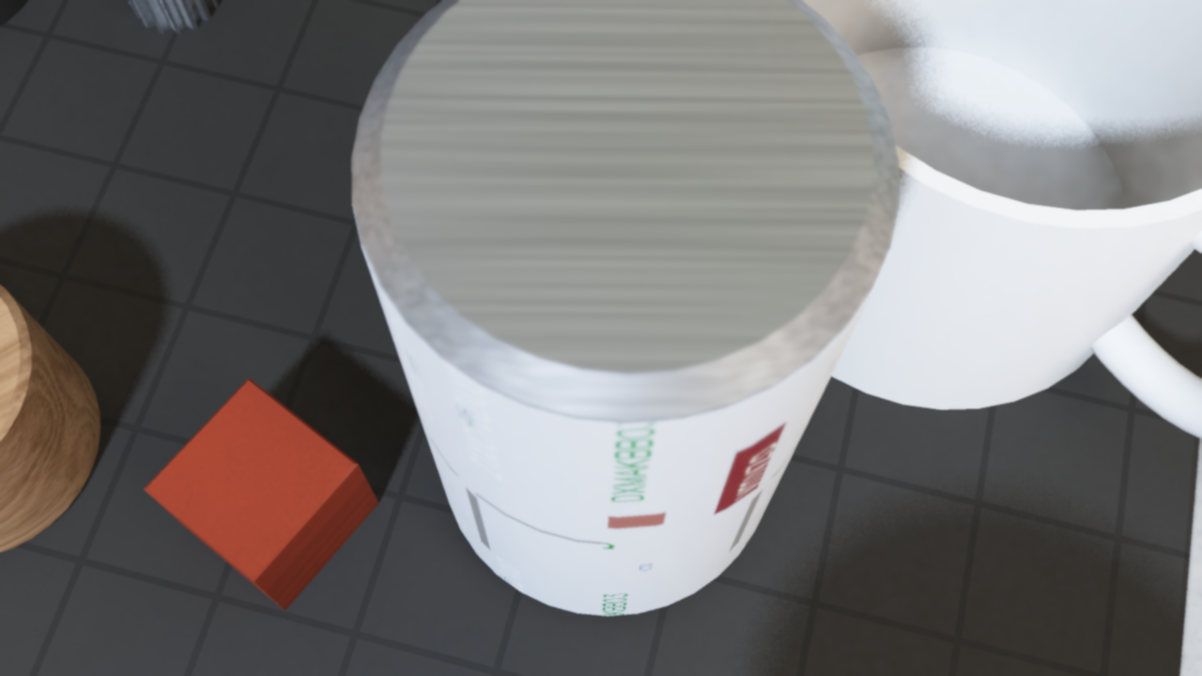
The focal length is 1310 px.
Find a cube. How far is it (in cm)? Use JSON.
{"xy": [265, 493], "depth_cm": 23.5}
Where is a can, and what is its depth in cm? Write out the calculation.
Location: (621, 270)
Edge pixels: (383, 307), (863, 307)
Span in the image = 863 - 383 = 480 px
True span: about 5.5 cm
Depth = focal length * true span / span in the image = 1310 * 5.5 / 480 = 15.0 cm
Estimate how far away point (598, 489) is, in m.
0.171
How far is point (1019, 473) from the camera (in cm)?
26.7
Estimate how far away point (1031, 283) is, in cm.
21.5
